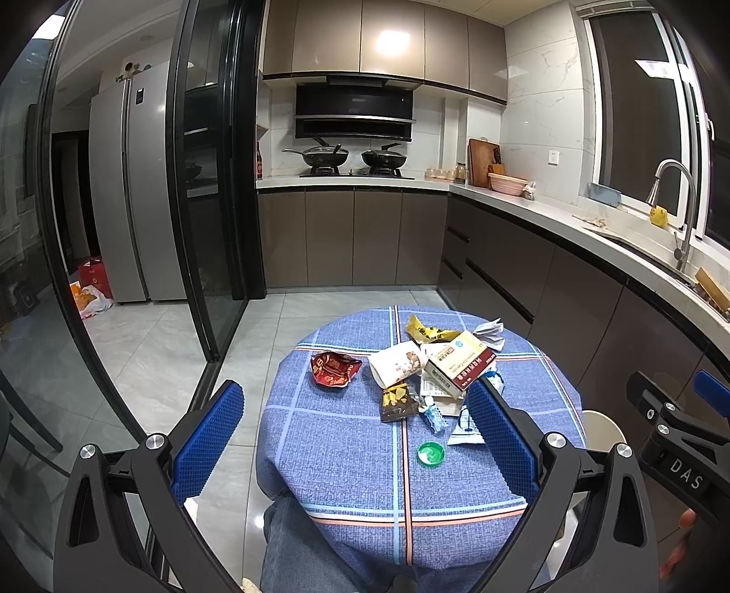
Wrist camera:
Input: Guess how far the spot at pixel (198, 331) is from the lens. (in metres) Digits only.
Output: 1.17
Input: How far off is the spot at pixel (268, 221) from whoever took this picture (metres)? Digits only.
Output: 1.69
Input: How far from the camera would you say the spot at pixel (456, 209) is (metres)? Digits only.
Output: 1.61
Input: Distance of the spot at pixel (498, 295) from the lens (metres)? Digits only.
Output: 1.23
